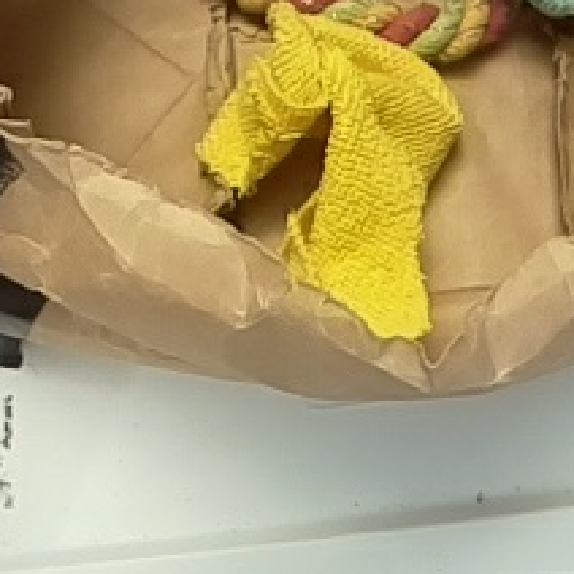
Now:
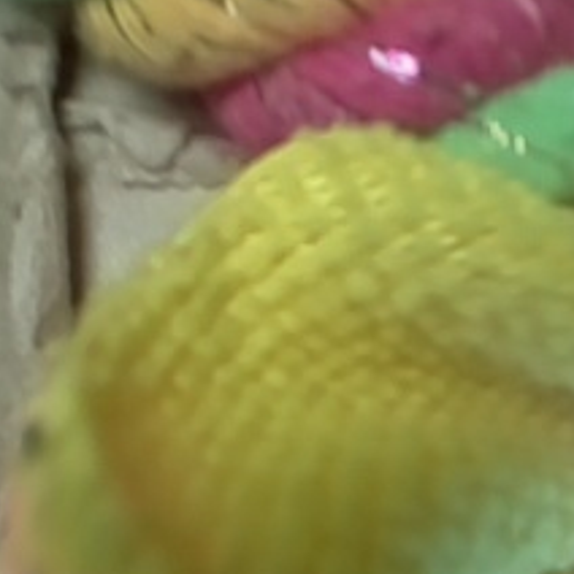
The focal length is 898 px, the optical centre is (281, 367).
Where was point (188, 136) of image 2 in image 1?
[259, 29]
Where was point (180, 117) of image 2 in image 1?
[258, 23]
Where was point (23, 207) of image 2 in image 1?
[220, 45]
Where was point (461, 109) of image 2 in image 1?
[319, 9]
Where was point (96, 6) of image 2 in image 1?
out of view
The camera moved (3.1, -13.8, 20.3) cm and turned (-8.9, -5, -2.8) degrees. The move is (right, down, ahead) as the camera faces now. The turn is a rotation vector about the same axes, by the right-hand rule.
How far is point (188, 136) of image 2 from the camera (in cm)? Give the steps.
Match in image 1: (259, 29)
Lens distortion: small
Without the rotation = (259, 29) rotated by (8.9, 5, 2.8) degrees = (360, -142)
Parallax in y = -142 - 136 = -278 px
Pixels from centre = -142 - 367 = -509 px
Depth = (focal length * move down - pixels from centre * move ahead) / parallax = (898 * (-13.8) - (-509) * 20.3) / (-278) = (-12392.4 - (-10332.7)) / (-278) = -2059.7 / (-278) = 7.4 cm
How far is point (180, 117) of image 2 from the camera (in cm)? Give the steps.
Match in image 1: (258, 23)
Lens distortion: small
Without the rotation = (258, 23) rotated by (8.9, 5, 2.8) degrees = (360, -148)
Parallax in y = -148 - 117 = -265 px
Pixels from centre = -148 - 367 = -515 px
Depth = (focal length * move down - pixels from centre * move ahead) / parallax = (898 * (-13.8) - (-515) * 20.3) / (-265) = (-12392.4 - (-10454.5)) / (-265) = -1937.9 / (-265) = 7.3 cm
